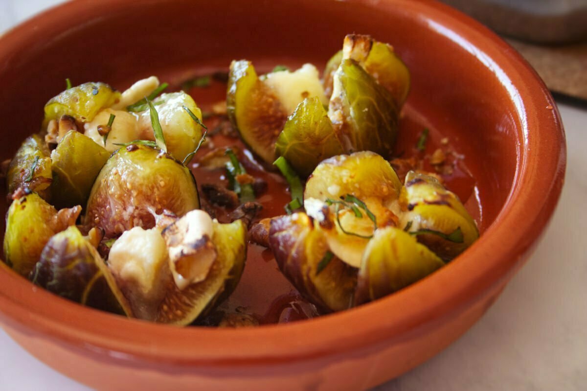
<question>Say the depth of the chopped herb seen at (156, 127).</question>
<answer>Close to 28.7 cm.</answer>
<question>What's the depth of point (454, 68) in this frame?</question>
<answer>Somewhere near 33.3 cm.</answer>
<question>Measured from the camera, is point (446, 122) farther than point (498, 263)?</question>
<answer>Yes</answer>
<question>Does the halved fig seen at (139, 191) sit beyond the 58 cm mark from the camera?</question>
<answer>No</answer>
<question>Camera distance of point (115, 226)?</question>
<answer>Looks like 27.9 cm.</answer>
